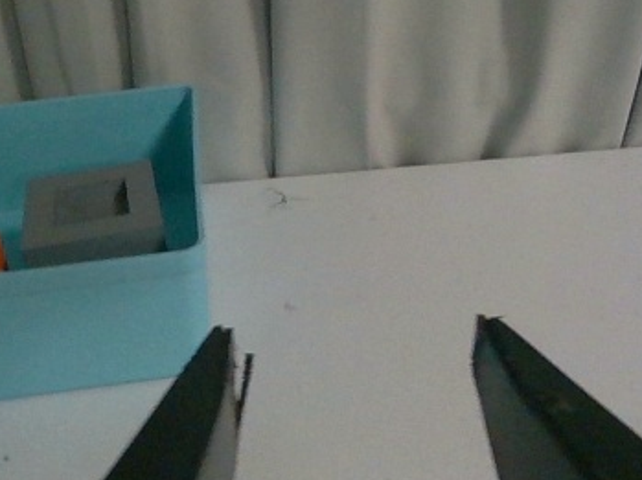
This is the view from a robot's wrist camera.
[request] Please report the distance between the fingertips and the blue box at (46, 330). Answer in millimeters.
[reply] Around 367 millimeters
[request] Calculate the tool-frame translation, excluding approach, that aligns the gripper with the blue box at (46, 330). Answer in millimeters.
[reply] 139 millimeters to the left, 227 millimeters down
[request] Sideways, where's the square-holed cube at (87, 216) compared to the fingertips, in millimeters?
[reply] 128 millimeters to the left
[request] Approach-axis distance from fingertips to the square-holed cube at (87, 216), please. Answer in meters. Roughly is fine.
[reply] Around 0.33 meters
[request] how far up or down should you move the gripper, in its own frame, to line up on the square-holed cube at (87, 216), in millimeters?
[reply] 199 millimeters down
